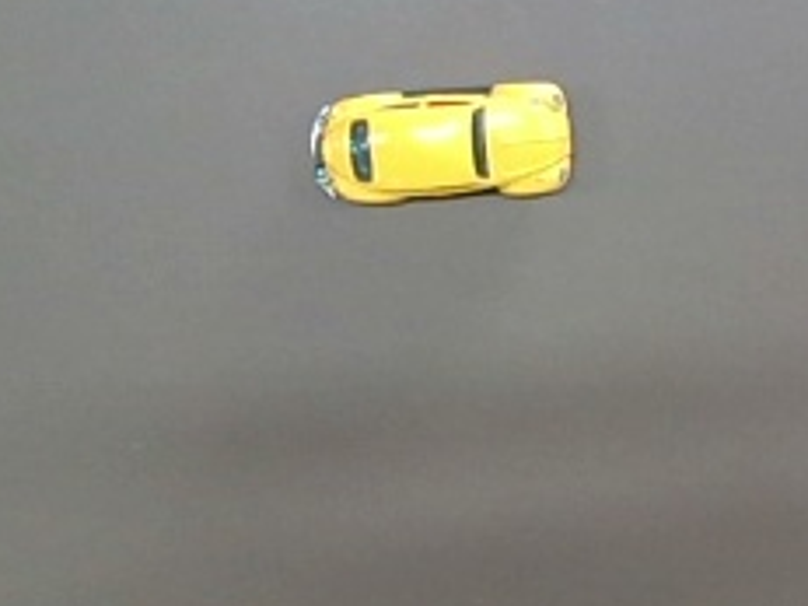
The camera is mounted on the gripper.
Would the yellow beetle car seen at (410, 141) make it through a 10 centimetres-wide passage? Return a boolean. true
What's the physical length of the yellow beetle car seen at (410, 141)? It's about 11.0 centimetres long.
